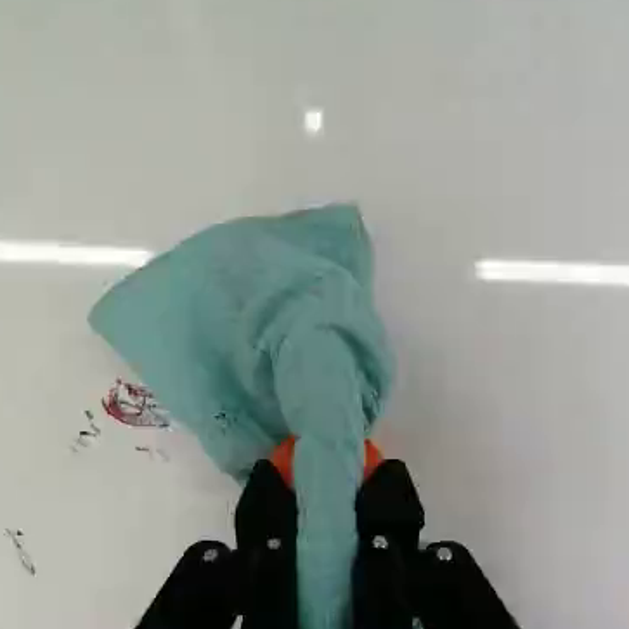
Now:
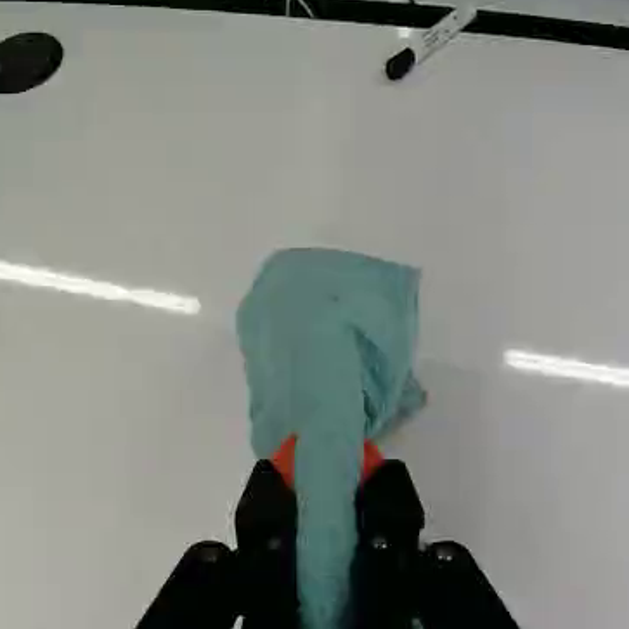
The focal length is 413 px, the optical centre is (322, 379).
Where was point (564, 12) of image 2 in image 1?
out of view
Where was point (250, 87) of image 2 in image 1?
out of view
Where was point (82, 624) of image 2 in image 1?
out of view
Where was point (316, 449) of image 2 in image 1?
moved
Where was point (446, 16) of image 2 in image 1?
out of view
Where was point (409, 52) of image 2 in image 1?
out of view
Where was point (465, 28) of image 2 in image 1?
out of view
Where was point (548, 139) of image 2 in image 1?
out of view
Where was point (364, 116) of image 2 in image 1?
out of view
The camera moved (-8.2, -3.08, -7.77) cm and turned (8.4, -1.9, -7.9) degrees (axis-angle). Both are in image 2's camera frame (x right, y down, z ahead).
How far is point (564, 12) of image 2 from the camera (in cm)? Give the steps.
Match in image 1: out of view, so can't triangulate
Depth by eye ~ 41.1 cm
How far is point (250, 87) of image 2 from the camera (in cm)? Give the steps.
Match in image 1: out of view, so can't triangulate
Depth by eye ~ 39.6 cm
